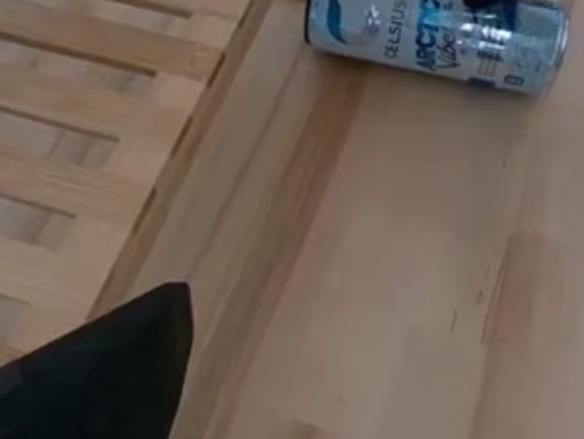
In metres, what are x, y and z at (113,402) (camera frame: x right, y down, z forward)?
(-0.022, 0.022, 0.081)

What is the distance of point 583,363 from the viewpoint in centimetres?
32.1

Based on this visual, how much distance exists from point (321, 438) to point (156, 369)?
23.8cm

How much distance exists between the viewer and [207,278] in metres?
0.35

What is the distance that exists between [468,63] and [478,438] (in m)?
0.21

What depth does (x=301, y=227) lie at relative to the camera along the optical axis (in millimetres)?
366

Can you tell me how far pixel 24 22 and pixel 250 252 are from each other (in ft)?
0.58

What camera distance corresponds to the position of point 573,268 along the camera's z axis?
1.132ft

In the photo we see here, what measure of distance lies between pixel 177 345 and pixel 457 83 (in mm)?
351

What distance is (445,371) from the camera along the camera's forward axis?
323mm

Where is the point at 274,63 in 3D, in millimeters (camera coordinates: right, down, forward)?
(-10, -103, 423)

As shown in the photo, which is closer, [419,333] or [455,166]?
[419,333]

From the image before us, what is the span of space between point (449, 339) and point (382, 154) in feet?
0.40

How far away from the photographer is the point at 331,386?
32.4cm

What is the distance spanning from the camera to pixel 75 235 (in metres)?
0.18

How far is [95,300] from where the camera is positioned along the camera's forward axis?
6.80 inches

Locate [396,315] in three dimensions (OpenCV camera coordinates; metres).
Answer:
(0.057, 0.052, 0.339)

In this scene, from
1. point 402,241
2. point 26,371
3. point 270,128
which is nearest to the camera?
point 26,371

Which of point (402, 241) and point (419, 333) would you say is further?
point (402, 241)

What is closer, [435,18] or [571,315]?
[571,315]

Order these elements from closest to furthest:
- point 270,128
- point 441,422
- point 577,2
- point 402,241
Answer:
1. point 441,422
2. point 402,241
3. point 270,128
4. point 577,2

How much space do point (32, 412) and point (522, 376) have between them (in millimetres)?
299

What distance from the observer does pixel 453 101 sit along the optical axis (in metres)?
0.40
